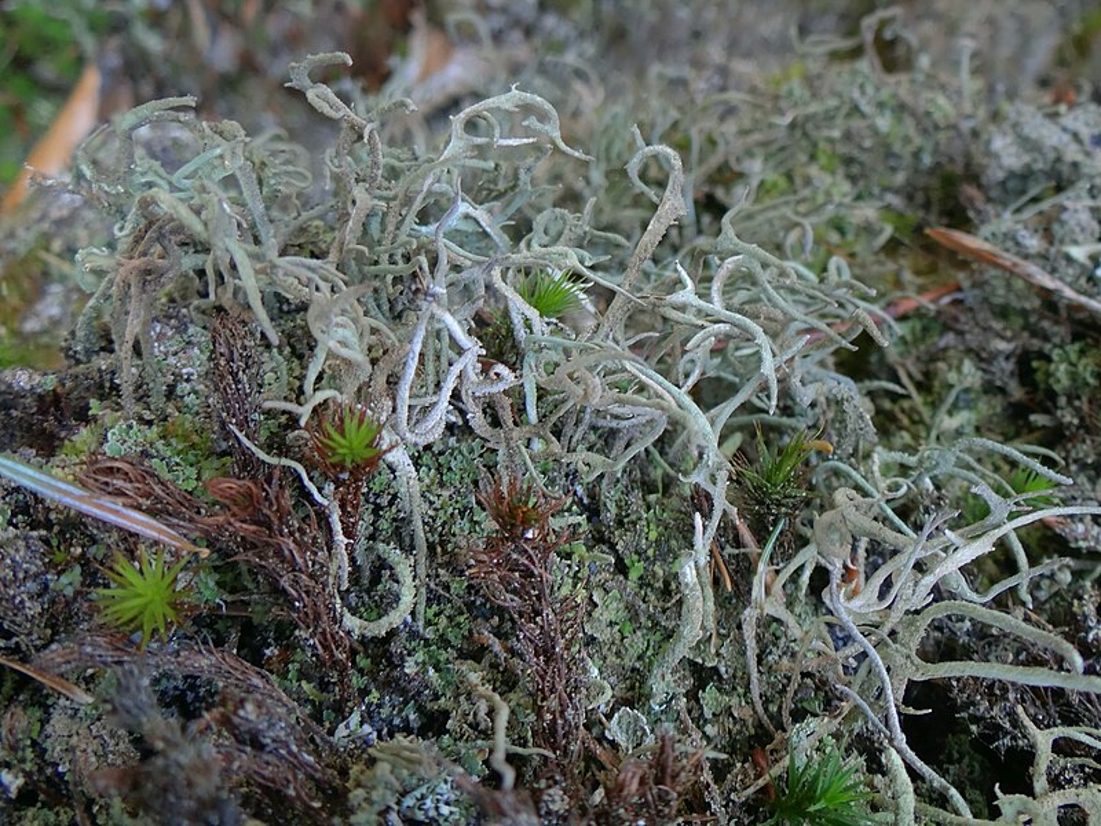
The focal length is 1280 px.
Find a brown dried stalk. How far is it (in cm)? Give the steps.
Location: (536, 610)
Edge pixels: (505, 481), (571, 772)
Size in the image = √((571 − 505)² + (772 − 481)²) = 298 px
Actual size ≈ 3.1 cm
Depth = focal length × actual size ÷ size in the image = 1280 × 3.1 ÷ 298 = 13.3 cm
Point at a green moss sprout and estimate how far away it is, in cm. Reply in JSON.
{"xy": [142, 595], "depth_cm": 13.0}
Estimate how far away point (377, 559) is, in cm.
14.0
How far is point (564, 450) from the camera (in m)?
0.147
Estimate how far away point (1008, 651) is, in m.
0.148
